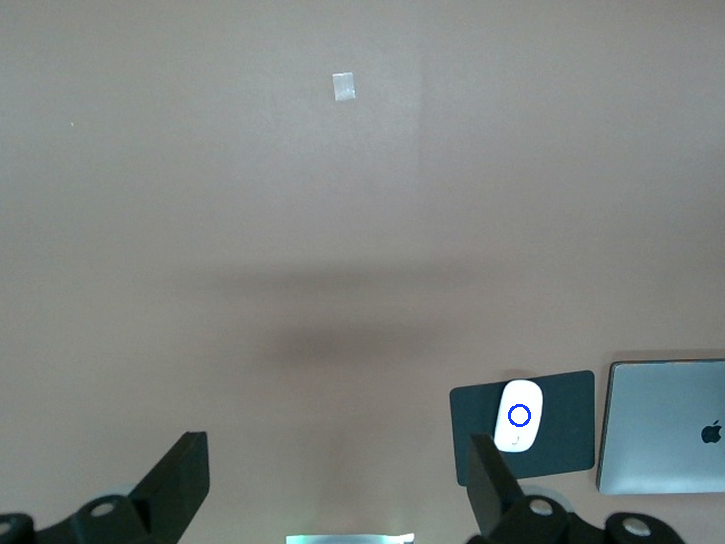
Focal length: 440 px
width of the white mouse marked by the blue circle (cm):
6.1
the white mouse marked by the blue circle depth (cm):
61.1
